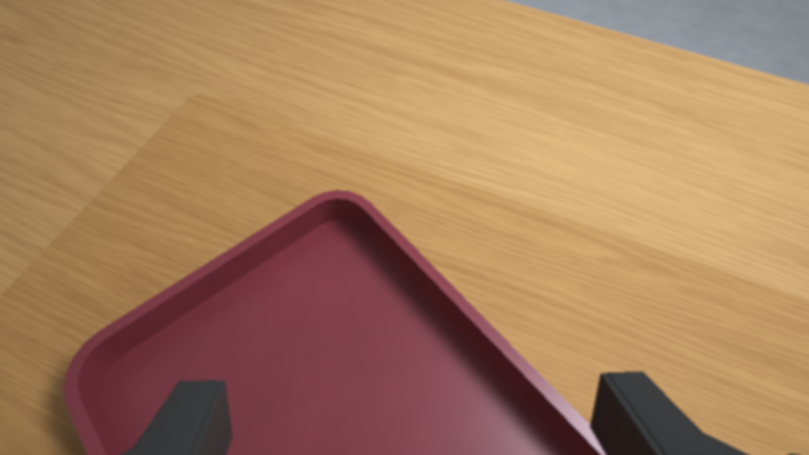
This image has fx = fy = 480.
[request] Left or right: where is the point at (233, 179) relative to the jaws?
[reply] left
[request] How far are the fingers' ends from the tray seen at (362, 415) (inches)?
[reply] approximately 7.3 inches
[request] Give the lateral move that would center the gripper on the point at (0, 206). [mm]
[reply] left by 288 millimetres
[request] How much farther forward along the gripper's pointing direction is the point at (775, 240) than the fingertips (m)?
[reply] approximately 0.227 metres
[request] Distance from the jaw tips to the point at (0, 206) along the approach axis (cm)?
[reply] approximately 26.3 centimetres
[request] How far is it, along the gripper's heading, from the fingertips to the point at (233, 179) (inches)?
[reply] approximately 11.0 inches
